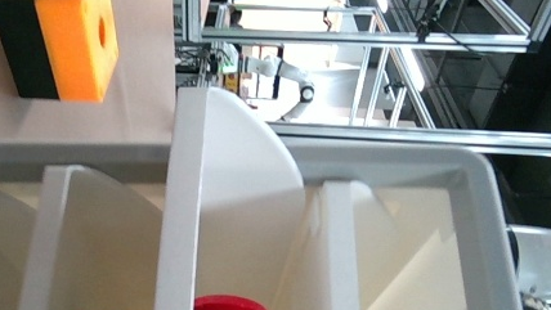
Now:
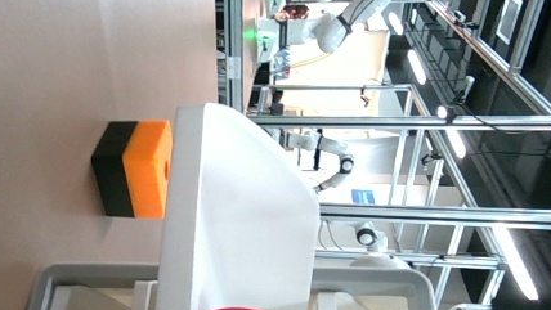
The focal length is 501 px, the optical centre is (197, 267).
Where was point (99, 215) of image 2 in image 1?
[8, 94]
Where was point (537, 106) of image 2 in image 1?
[511, 25]
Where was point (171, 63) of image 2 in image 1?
out of view
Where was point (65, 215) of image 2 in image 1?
out of view
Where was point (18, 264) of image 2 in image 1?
out of view
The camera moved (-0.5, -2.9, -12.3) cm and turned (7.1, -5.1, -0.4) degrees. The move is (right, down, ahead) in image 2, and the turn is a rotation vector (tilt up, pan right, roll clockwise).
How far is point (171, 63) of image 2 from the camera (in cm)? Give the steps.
Same point in image 1: out of view, so can't triangulate
Estimated depth ≈ 80.2 cm
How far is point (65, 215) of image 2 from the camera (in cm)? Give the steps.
Same point in image 1: out of view, so can't triangulate
Estimated depth ≈ 43.4 cm
